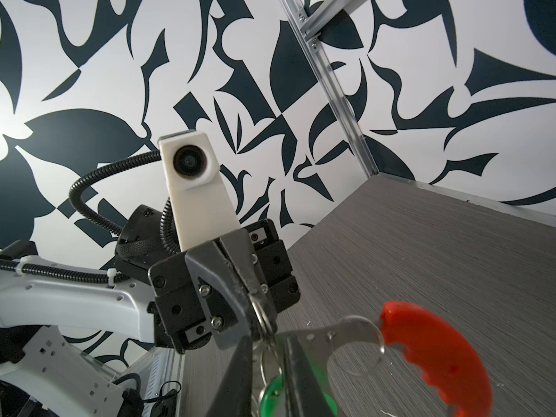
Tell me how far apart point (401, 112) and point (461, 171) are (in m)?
0.160

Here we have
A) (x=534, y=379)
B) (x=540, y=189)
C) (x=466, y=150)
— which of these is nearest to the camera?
(x=534, y=379)

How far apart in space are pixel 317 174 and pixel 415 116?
290mm

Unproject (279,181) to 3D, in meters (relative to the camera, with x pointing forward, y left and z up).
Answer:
(0.680, -0.003, 0.074)

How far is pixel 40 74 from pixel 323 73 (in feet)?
2.053

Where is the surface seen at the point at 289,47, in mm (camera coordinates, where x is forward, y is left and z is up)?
(591, -27, 378)

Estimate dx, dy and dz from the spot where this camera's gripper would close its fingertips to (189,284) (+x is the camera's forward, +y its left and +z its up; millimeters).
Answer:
(61, 58, 3)

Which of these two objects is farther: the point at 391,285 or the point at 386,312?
the point at 391,285

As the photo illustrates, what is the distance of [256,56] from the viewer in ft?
1.892

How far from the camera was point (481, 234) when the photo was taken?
38.8cm

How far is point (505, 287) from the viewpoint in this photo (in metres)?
0.319

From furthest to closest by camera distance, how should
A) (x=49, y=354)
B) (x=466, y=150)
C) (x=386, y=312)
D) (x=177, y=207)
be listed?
(x=466, y=150), (x=49, y=354), (x=177, y=207), (x=386, y=312)

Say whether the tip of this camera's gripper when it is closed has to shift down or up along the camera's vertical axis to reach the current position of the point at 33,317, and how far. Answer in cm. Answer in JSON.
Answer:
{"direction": "down", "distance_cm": 6.5}

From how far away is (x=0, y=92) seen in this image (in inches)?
18.11

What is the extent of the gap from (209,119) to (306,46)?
0.296 m

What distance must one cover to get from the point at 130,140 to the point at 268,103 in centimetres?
34.7

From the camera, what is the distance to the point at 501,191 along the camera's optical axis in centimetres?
41.6

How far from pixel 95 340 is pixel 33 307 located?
55.1cm

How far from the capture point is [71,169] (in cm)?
52.8

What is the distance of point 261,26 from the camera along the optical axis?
1.846 ft

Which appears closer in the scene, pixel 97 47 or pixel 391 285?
pixel 391 285

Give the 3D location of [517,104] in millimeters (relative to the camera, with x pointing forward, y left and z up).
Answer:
(323, -321, 130)

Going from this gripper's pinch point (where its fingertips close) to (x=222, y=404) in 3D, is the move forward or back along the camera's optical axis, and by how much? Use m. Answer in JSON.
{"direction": "back", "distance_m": 0.031}

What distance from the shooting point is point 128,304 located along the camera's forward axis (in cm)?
25.4

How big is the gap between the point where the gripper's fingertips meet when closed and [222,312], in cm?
6.1

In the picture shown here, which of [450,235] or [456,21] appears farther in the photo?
[450,235]

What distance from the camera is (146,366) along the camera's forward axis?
664mm
